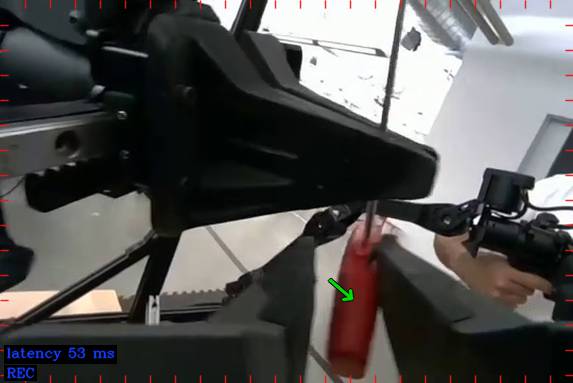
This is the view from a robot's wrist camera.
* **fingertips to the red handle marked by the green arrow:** 0.016 metres
